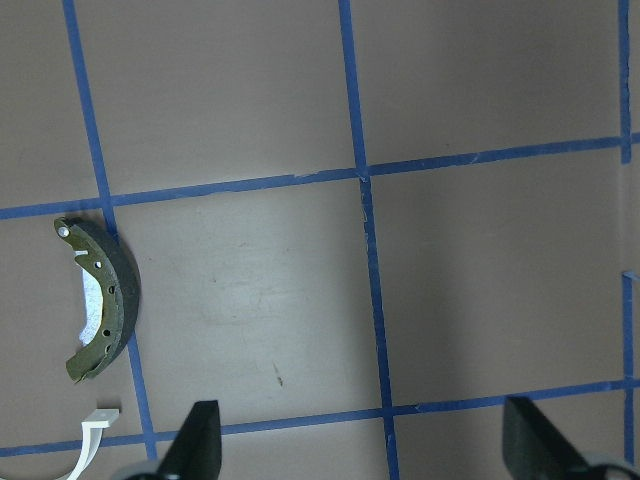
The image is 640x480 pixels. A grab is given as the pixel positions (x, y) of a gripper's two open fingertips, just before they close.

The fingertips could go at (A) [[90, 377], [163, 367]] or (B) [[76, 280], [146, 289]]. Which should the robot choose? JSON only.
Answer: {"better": "B", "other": "finger_hits_object"}

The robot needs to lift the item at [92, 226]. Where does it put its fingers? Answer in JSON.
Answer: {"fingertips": [[76, 298], [147, 299]]}

